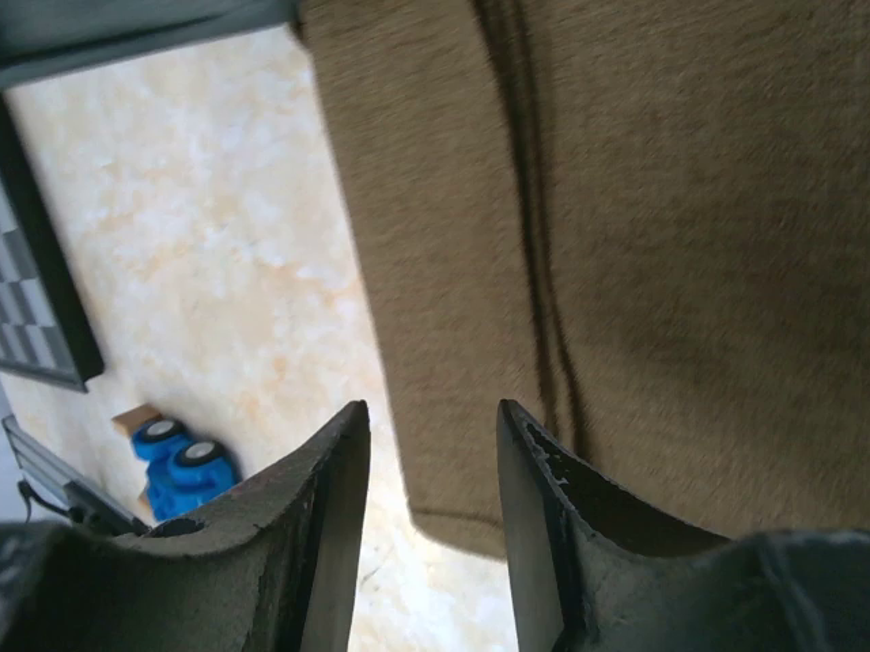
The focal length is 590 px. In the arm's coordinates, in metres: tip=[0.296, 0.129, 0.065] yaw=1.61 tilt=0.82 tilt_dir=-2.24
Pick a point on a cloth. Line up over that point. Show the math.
Cloth: at (654, 175)
Going straight down, the gripper lands at: (526, 355)
Error right in the picture: about 0.031 m
Error up in the picture: about 0.056 m
Picture right, in the arm's axes = (cos(yaw), sin(yaw)) = (cos(1.61), sin(1.61)) = (-0.039, 0.999)
Picture up, in the arm's axes = (-sin(yaw), cos(yaw)) = (-0.999, -0.039)
Move = error right * picture right + error up * picture up = 0.031 * (-0.039, 0.999) + 0.056 * (-0.999, -0.039) = (-0.057, 0.029) m
Goal = tip + move = (0.296, 0.129) + (-0.057, 0.029) = (0.239, 0.158) m
Distance to move = sqrt((-0.057)^2 + 0.029^2) = 0.064 m
Lined up before the move (within 0.02 m)? 0.064 >= 0.02, so no
